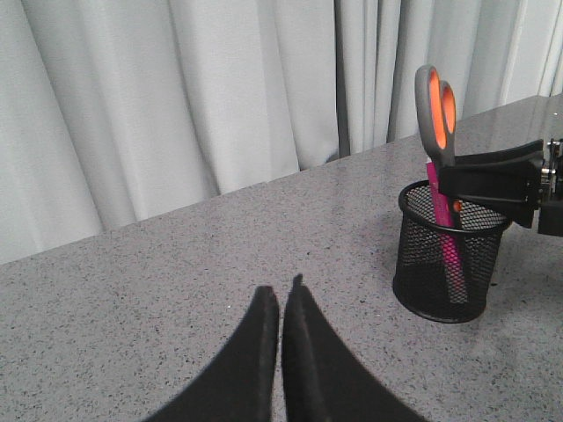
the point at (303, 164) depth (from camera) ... 27 inches
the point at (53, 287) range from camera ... 17 inches
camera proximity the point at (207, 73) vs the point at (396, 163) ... The point at (207, 73)
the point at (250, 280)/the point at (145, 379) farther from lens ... The point at (250, 280)
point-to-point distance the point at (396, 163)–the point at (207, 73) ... 12 inches
